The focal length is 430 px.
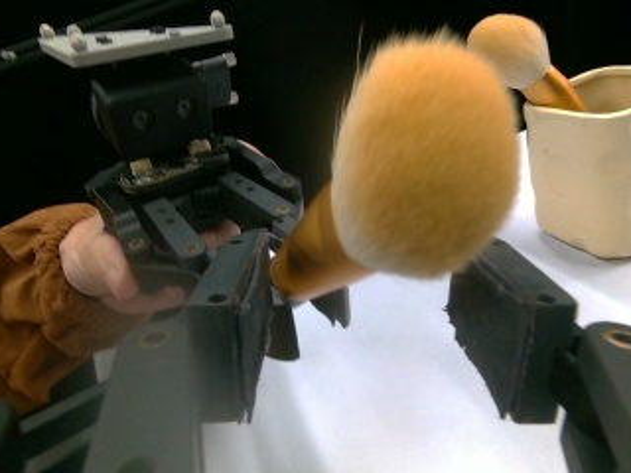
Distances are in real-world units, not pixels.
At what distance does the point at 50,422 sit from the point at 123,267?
10.6 centimetres

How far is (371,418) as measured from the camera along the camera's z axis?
0.252 m

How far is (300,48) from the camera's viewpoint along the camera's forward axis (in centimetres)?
74.7

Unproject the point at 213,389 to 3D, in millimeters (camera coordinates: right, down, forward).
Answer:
(-18, 27, 75)

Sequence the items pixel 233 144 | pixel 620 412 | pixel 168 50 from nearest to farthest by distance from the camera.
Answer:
pixel 620 412, pixel 168 50, pixel 233 144

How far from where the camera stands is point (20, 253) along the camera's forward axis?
246mm

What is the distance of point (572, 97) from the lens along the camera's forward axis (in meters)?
0.281

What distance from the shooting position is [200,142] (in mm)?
201

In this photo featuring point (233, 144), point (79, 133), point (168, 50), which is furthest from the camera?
point (79, 133)

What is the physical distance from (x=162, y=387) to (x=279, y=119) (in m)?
0.764

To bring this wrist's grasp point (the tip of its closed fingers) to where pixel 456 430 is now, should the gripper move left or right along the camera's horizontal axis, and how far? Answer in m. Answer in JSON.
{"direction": "right", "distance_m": 0.065}

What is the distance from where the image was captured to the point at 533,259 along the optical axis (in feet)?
1.066

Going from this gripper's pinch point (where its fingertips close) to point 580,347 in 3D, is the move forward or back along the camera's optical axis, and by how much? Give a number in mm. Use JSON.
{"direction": "back", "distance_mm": 44}

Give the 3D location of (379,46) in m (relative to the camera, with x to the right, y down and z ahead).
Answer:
(0.117, -0.347, 0.775)

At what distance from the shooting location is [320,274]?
96 mm

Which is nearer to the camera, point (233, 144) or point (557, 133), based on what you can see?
point (233, 144)

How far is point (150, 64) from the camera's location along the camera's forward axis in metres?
0.184

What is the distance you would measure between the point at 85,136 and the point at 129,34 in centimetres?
64.4

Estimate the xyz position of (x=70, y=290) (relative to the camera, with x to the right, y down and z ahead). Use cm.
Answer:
(-13.8, 3.0, 24.2)

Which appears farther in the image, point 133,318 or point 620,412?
point 133,318

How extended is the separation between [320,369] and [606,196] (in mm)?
220

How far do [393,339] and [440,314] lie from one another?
0.039m

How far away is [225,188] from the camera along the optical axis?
0.621ft

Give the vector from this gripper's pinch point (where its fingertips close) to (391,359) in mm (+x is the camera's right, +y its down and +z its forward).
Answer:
(40, 76, 175)

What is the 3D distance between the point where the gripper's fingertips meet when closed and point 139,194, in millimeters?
113

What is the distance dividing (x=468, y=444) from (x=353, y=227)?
200 mm

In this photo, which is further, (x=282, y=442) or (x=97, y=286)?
(x=282, y=442)
